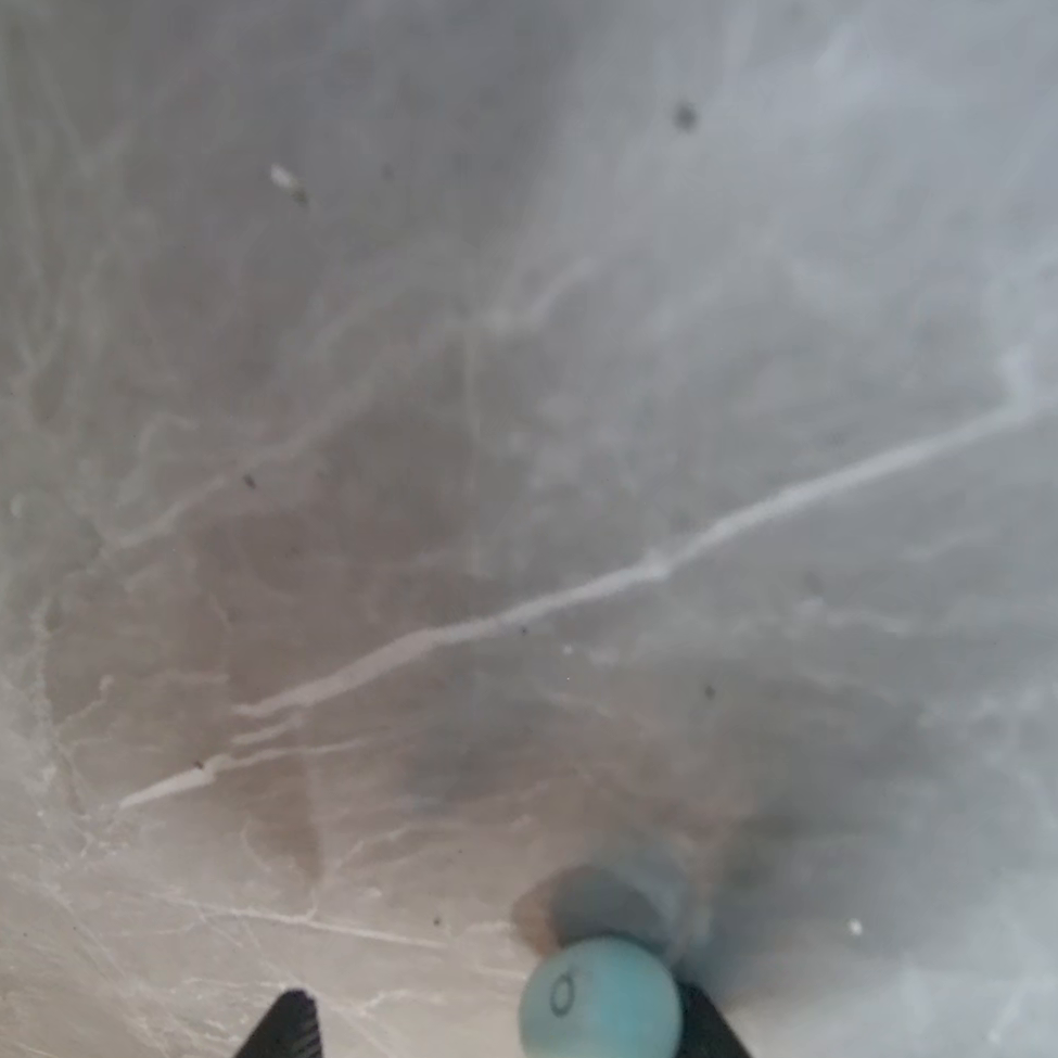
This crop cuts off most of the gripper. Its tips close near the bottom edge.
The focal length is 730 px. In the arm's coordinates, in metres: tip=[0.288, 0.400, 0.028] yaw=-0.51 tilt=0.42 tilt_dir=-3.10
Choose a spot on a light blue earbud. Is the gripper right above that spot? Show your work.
Light blue earbud: at (597, 999)
Spot straight below the gripper: (509, 948)
Error right in the picture ≈ 0.013 m
Error up in the picture ≈ 0.012 m, ignoring height (the point only appears below the landing spot because of the viewpoint)
Picture right, in the arm's axes = (cos(yaw), sin(yaw)) = (cos(-0.51), sin(-0.51)) = (0.873, -0.488)
Picture up, in the arm's axes = (-sin(yaw), cos(yaw)) = (0.488, 0.873)
Move = error right * picture right + error up * picture up = 0.013 * (0.873, -0.488) + 0.012 * (0.488, 0.873) = (0.017, 0.004) m
New position = tip + move = (0.288, 0.400) + (0.017, 0.004) = (0.305, 0.404) m
Length of the move = sqrt(0.017^2 + 0.004^2) = 0.017 m
Lined up (within 0.02 m)? 0.017 < 0.02, so yes
